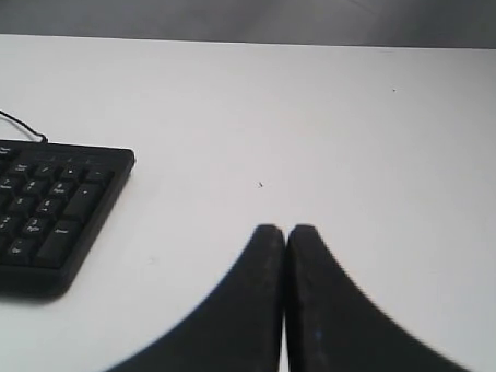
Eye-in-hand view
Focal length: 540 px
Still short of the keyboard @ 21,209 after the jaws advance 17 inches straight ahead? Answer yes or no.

No

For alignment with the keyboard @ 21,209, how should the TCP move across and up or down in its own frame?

Left: 17.1 centimeters, down: 9.5 centimeters

